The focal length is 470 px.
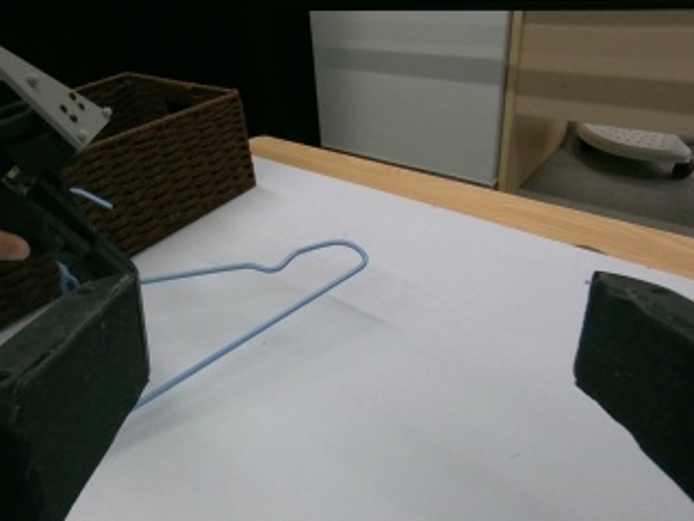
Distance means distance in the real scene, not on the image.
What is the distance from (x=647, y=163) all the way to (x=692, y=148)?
0.701 ft

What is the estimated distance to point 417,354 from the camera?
0.342 meters

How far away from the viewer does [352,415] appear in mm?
304

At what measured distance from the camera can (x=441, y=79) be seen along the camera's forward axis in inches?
60.04

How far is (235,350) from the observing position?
36.2cm

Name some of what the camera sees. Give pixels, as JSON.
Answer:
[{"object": "hanger", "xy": [300, 305]}]

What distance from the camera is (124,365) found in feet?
0.265

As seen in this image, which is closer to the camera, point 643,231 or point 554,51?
point 643,231

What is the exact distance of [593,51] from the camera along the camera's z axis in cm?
126.5

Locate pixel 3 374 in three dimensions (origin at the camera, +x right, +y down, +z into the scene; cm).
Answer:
(-4.4, 1.5, 5.7)

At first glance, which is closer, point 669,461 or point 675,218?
point 669,461

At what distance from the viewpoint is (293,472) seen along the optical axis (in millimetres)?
276

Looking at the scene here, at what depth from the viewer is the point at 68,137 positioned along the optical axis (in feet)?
0.798

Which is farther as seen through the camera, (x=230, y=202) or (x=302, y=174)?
(x=302, y=174)

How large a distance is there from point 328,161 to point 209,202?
7.86 inches

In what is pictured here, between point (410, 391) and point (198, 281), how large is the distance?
9.08 inches

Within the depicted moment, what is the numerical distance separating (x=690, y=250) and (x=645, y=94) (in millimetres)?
1016

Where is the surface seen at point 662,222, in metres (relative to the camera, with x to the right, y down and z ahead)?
(0.930, -0.112, 1.447)
